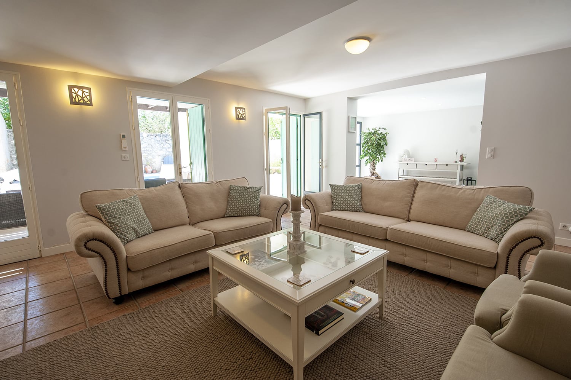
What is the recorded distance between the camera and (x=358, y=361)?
1.55 meters

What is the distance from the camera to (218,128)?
4.71 metres

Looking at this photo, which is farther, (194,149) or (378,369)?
(194,149)

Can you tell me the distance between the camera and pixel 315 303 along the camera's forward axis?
1.41m

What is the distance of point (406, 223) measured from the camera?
291cm

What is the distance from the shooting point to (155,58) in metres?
2.91

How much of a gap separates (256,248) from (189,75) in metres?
2.72

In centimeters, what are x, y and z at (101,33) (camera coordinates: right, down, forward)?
(-162, -138, 229)

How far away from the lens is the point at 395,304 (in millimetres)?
2135

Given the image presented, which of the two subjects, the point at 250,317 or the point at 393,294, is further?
the point at 393,294

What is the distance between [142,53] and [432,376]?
364 cm

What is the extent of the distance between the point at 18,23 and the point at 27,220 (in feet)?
7.51

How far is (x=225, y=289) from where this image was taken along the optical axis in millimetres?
2408

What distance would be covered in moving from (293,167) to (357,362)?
4702 millimetres

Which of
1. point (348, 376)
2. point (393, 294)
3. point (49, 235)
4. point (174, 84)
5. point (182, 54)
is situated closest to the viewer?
point (348, 376)

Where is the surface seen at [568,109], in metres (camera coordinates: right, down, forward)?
(3.47, -0.99, 3.19)

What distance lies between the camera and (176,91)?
418 centimetres

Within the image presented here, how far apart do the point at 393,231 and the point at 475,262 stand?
733 mm

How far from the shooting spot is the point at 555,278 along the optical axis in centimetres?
132

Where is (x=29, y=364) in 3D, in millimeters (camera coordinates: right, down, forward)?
(-1557, 1066, 1584)

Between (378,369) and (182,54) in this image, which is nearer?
(378,369)

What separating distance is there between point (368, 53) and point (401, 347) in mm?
3216

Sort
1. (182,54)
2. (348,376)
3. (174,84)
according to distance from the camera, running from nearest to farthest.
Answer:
1. (348,376)
2. (182,54)
3. (174,84)
